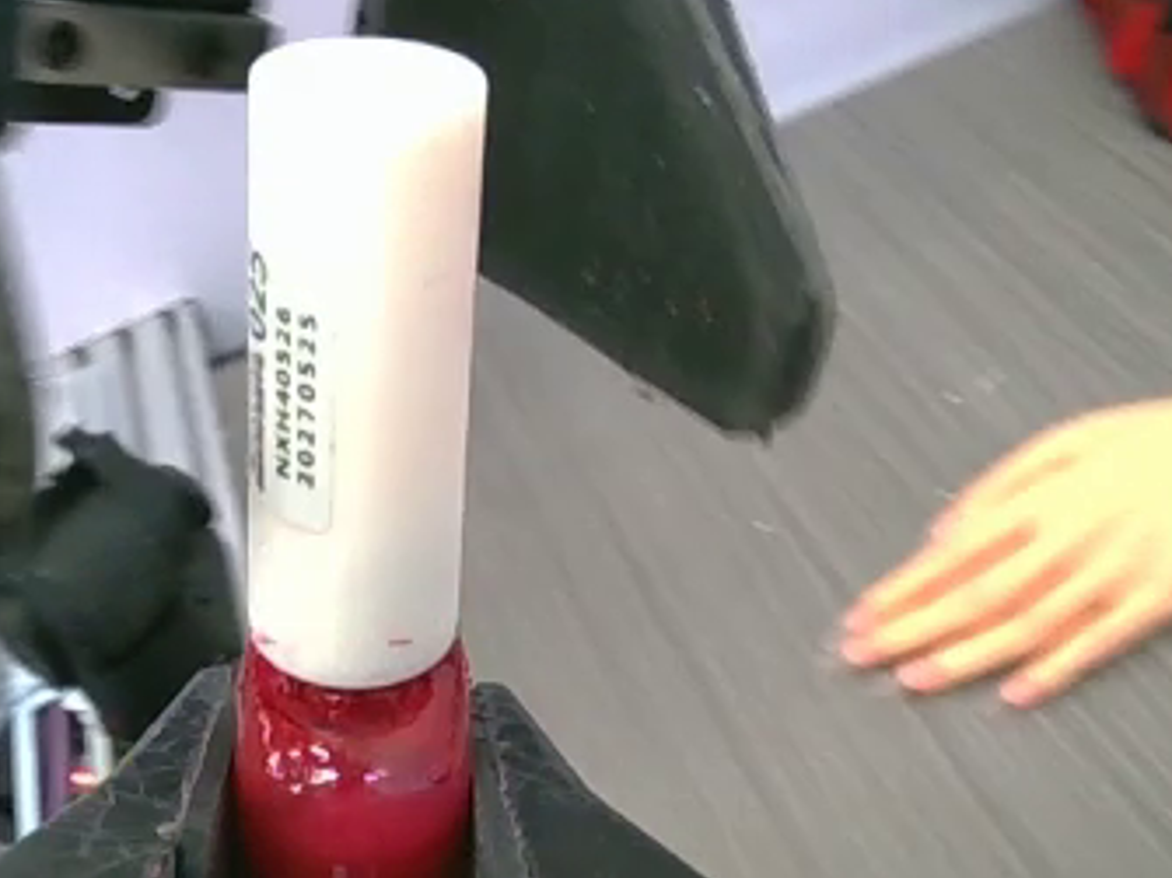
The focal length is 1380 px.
Give the true size of the white cap @ (365,124) along its longest axis. [inches] Number only.
1.8
Not the length, the width: how wide is the white cap @ (365,124)? [inches] Number only.
0.6
Measure the straight-line distance from the bottle @ (351,771) to the white cap @ (365,124). [inches] Number only.
1.9
